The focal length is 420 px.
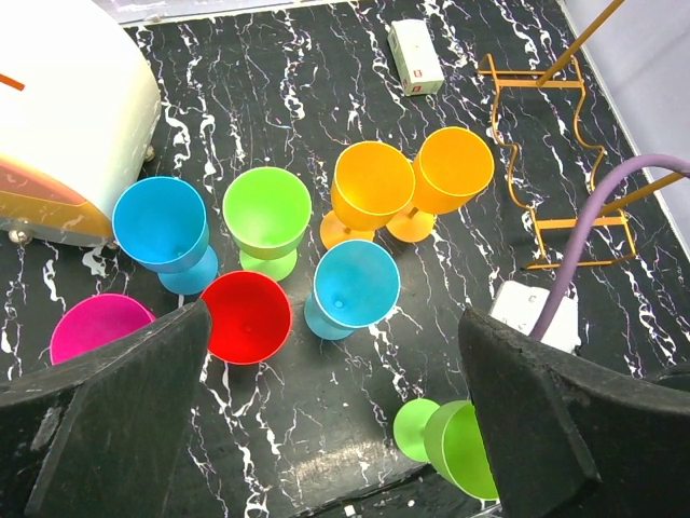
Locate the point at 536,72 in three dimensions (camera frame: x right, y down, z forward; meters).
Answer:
(0.339, -0.322, 0.714)

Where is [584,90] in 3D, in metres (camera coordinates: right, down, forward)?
(0.427, -0.296, 0.722)

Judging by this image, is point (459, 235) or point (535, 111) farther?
point (535, 111)

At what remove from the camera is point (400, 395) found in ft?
1.754

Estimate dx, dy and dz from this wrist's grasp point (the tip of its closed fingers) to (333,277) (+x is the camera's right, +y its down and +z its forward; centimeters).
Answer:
(-0.2, -0.1, 32.3)

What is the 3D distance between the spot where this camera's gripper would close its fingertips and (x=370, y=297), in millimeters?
312

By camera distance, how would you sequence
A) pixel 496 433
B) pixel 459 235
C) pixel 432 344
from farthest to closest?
pixel 459 235, pixel 432 344, pixel 496 433

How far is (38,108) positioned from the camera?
0.325m

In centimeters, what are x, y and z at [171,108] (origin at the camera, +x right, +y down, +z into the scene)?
(-23.3, -21.6, 59.2)

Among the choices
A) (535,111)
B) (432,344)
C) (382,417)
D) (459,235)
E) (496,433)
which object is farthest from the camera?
(535,111)

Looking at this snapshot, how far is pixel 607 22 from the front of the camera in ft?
2.426

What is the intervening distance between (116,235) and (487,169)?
37.6 cm

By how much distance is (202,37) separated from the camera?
0.632 meters

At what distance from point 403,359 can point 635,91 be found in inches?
24.51

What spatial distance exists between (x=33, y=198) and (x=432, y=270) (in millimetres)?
459

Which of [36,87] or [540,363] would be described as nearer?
[540,363]

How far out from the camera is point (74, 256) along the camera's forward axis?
0.518 meters

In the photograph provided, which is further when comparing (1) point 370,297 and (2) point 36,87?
(1) point 370,297

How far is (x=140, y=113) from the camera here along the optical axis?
16.96 inches

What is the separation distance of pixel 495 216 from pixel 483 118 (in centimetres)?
16.8

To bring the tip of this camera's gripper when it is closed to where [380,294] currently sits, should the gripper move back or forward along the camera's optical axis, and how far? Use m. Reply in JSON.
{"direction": "forward", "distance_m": 0.285}

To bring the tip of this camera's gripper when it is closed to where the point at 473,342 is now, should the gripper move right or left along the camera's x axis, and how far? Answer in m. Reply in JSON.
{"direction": "right", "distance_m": 0.045}

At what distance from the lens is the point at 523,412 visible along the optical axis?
3.84 inches

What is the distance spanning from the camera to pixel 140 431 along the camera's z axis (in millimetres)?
99

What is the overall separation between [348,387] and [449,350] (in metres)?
0.143

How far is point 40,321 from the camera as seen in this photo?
49.2 cm

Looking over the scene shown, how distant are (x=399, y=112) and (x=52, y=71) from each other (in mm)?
458
